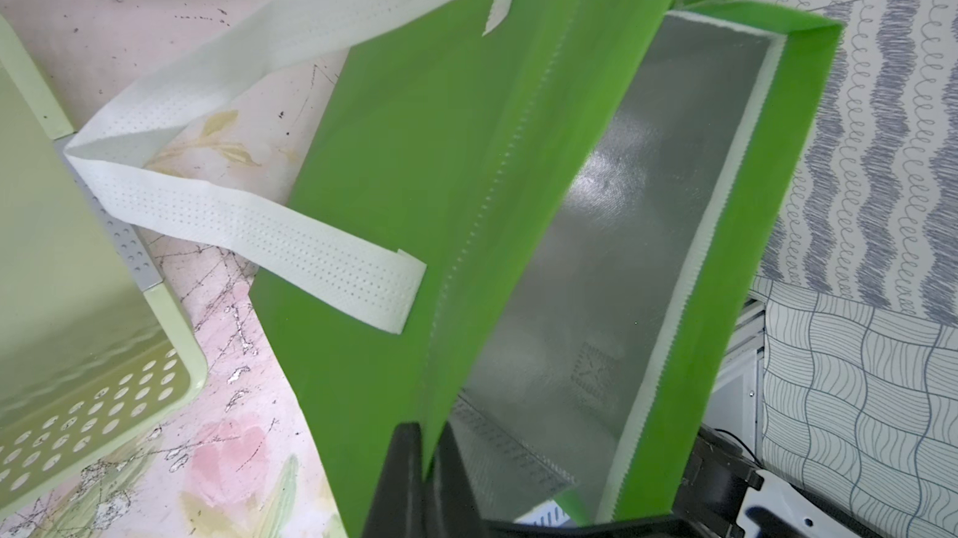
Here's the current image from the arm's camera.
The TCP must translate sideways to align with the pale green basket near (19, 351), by 26 centimeters to the left.
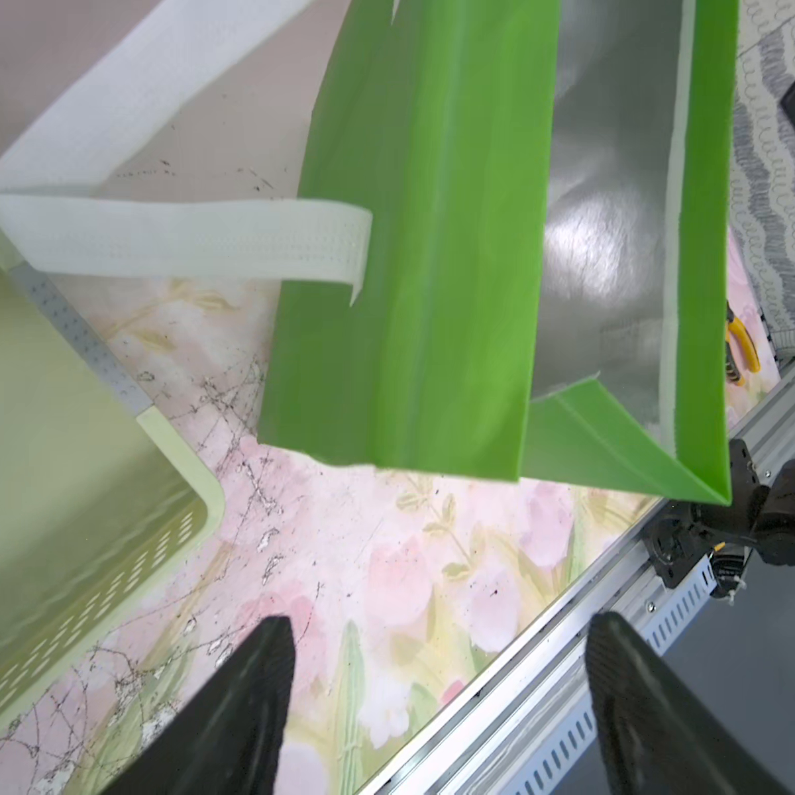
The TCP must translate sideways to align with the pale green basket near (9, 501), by 25 centimeters to the left.
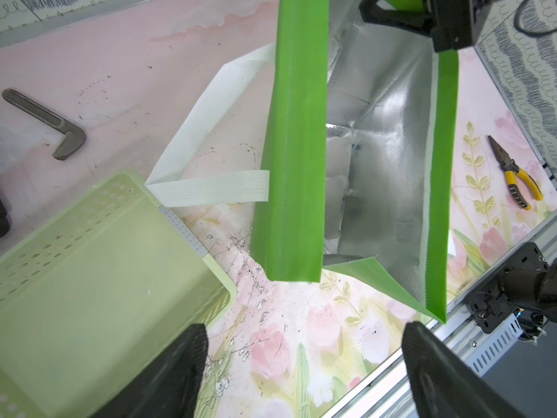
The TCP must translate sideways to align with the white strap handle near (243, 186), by 5 centimeters to the left.
